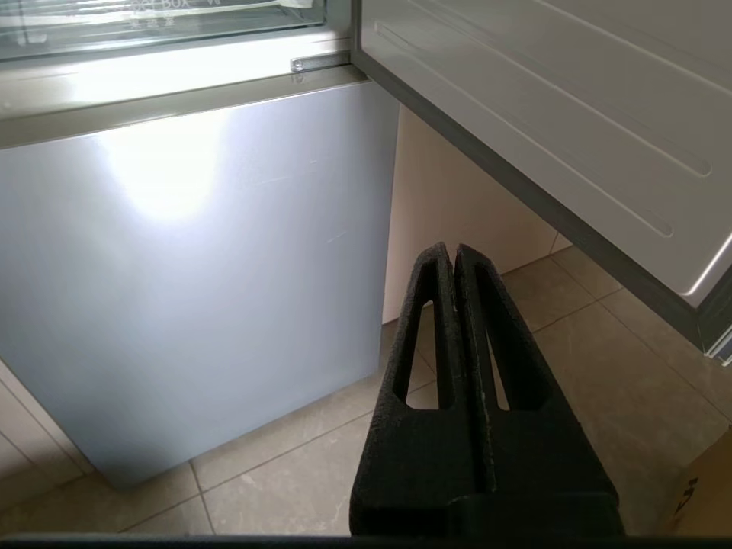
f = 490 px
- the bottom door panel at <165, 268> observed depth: 0.758 m.
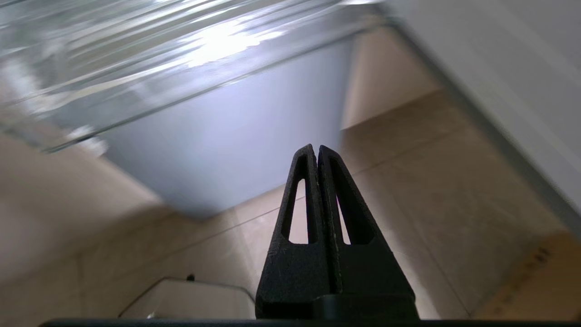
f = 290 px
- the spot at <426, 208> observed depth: 1.155 m.
